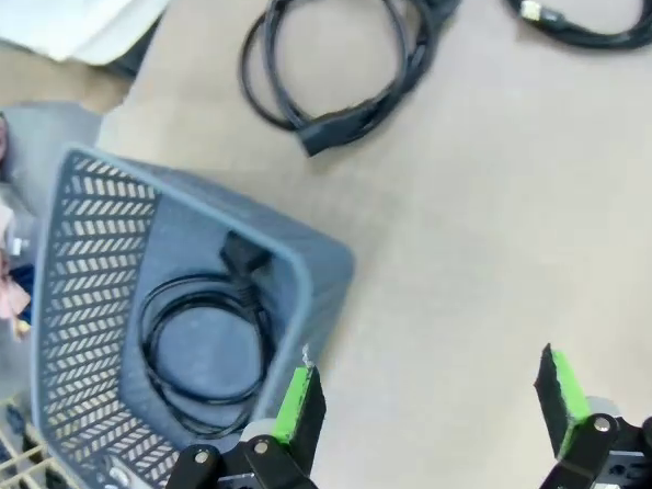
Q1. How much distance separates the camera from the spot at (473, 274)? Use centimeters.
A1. about 28.0 centimeters

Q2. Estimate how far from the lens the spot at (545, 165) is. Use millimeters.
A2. about 257 millimeters

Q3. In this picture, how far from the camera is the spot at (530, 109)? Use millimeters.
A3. about 257 millimeters

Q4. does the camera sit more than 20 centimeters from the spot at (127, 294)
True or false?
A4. true

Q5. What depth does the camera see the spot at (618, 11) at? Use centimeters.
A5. about 21.9 centimeters

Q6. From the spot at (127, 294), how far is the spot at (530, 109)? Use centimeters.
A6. about 40.1 centimeters

